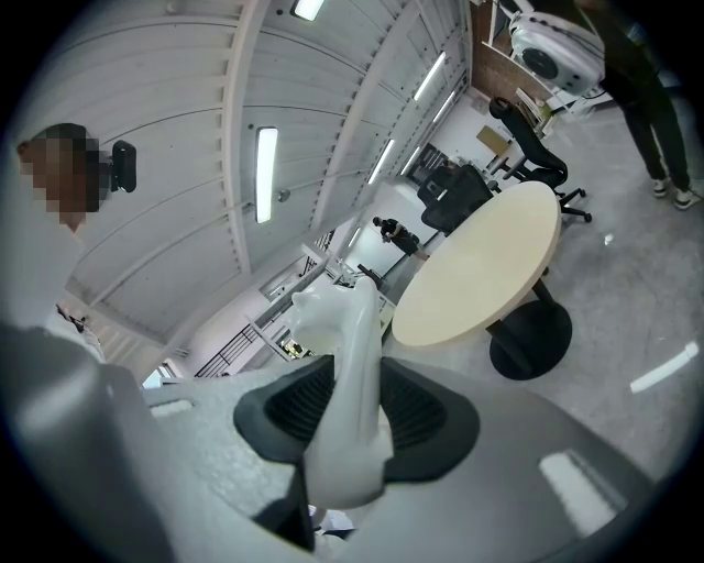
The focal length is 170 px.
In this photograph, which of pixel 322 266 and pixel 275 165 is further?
pixel 322 266

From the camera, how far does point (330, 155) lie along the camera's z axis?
8.004ft

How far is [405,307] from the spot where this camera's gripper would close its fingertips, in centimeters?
83.8

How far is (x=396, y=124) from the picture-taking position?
3069 millimetres

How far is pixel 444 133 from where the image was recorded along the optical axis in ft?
14.37

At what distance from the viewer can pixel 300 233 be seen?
11.851ft

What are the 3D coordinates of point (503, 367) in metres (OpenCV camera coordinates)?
(0.842, 0.521, 0.711)

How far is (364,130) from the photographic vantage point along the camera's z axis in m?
2.53

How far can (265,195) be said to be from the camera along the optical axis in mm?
1578

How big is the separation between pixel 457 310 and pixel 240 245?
251.7 cm

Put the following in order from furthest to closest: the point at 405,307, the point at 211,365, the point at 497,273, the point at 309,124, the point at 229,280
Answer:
1. the point at 211,365
2. the point at 229,280
3. the point at 309,124
4. the point at 405,307
5. the point at 497,273

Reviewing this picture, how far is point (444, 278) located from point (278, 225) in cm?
288.6

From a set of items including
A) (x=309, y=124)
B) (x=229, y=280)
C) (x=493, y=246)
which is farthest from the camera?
(x=229, y=280)

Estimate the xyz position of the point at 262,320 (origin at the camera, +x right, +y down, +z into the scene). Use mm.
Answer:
(-1380, 627, 2208)

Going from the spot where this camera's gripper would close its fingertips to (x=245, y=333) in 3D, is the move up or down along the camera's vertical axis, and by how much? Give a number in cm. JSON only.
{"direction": "down", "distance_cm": 235.9}

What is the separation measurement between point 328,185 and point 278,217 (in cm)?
109.9

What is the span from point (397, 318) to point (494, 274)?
1.799 ft

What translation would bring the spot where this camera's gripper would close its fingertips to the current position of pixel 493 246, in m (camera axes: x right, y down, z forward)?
(0.485, -0.161, 0.381)

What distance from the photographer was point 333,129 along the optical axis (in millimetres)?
2017

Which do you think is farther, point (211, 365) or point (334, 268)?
point (211, 365)

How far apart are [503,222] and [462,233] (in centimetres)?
38.3

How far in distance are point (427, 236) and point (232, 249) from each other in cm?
530.2

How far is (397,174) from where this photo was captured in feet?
16.90

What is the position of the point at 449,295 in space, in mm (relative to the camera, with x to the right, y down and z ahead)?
(334, 64, 560)

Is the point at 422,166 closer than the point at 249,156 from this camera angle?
No

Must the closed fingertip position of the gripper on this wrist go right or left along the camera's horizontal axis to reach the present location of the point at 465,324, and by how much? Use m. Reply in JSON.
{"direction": "right", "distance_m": 0.279}

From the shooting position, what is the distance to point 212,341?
209.64 inches
